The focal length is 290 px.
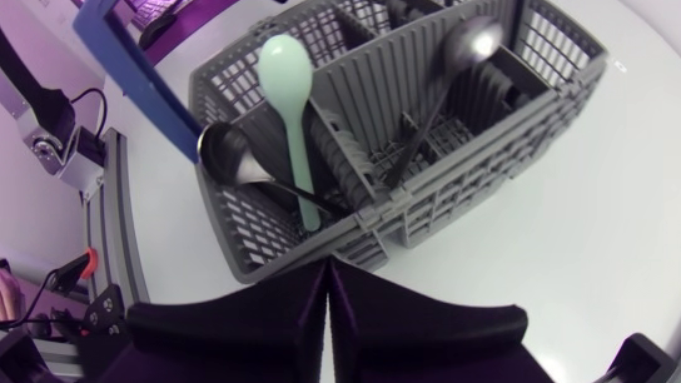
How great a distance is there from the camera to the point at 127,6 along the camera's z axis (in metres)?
2.551

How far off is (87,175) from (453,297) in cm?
45.0

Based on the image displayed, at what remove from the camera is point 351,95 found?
171 millimetres

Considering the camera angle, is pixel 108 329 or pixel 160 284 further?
pixel 160 284

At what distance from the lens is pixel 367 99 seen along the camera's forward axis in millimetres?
177

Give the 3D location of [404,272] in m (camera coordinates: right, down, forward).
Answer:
(0.046, 0.058, 0.195)

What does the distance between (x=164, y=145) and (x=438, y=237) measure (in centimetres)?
34.6

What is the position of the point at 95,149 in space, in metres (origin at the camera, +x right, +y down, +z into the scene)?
(-0.348, -0.059, 0.291)

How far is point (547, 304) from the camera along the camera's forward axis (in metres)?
0.154

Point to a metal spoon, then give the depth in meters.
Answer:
(472,38), 0.137 meters

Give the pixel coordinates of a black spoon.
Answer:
(224, 148)

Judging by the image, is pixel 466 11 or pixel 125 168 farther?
pixel 125 168

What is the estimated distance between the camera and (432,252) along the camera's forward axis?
19.5 cm

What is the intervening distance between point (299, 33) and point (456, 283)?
0.704ft

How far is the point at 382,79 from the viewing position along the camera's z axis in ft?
0.554

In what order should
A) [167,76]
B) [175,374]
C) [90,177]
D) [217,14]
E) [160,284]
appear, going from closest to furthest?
[175,374] < [160,284] < [90,177] < [167,76] < [217,14]

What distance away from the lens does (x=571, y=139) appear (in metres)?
0.192

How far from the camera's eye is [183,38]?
0.457 metres

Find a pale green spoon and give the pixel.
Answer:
(283,71)

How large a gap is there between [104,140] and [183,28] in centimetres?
32.7
